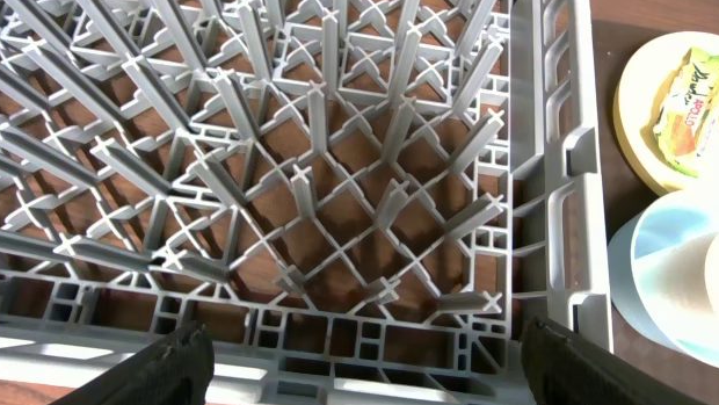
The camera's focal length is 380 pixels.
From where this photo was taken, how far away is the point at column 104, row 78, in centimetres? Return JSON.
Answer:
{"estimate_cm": 30.6}
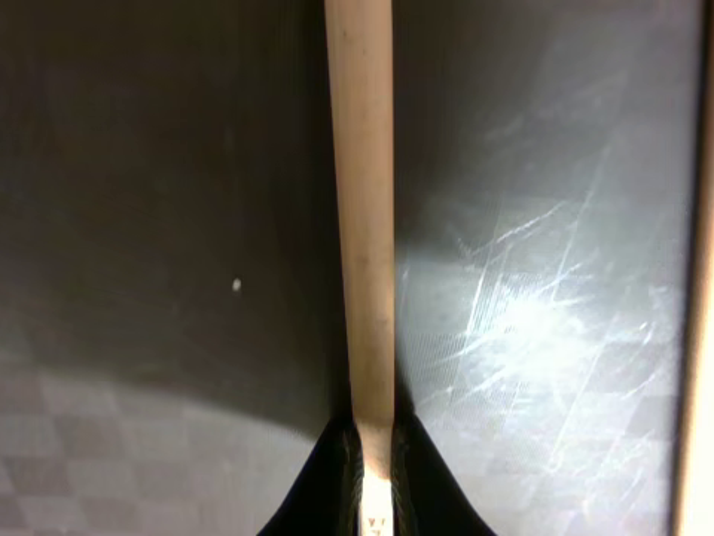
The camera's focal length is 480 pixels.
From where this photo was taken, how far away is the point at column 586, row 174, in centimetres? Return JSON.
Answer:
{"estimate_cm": 7.0}
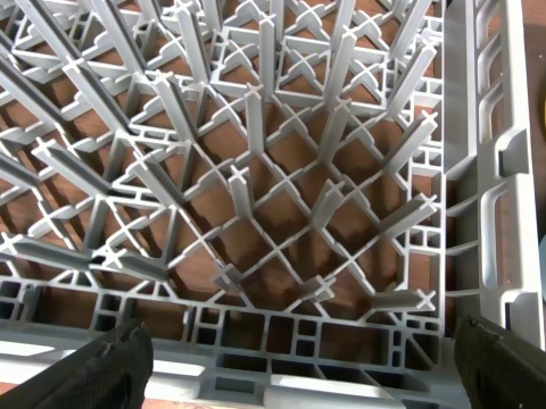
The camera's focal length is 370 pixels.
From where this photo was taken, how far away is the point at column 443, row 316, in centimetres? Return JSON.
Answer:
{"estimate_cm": 25.9}
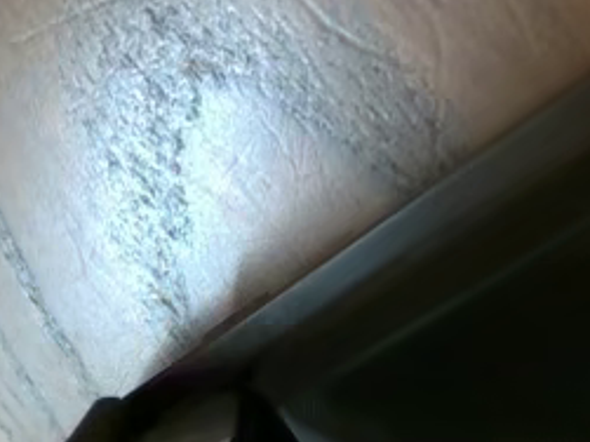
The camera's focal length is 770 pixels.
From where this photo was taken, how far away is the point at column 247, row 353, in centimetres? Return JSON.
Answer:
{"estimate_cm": 10.6}
